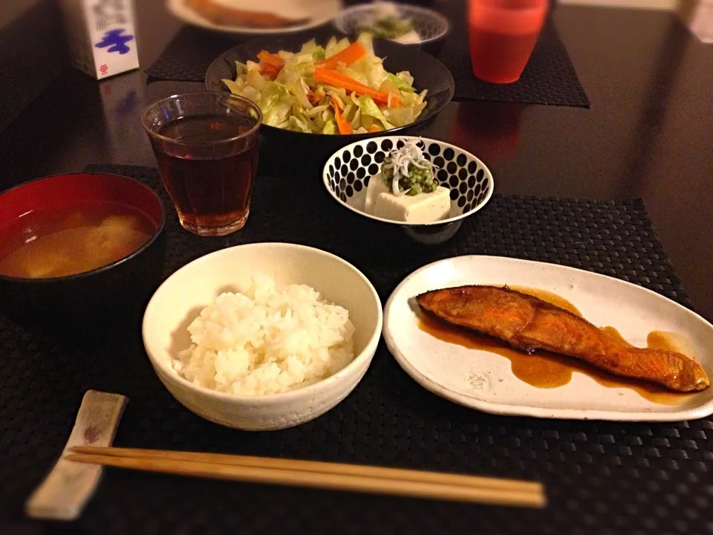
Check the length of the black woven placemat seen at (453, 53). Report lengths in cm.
It measures roughly 40.7 centimeters.

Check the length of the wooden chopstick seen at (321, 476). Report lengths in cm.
It measures roughly 21.7 centimeters.

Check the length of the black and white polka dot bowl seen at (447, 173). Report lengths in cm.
It measures roughly 11.5 centimeters.

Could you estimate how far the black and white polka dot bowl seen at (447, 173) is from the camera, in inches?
About 21.7 inches from the camera.

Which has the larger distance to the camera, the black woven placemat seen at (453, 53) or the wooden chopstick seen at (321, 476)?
The black woven placemat is deeper.

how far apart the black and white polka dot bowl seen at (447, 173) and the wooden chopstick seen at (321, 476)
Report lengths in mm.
Straight line: 259 millimeters.

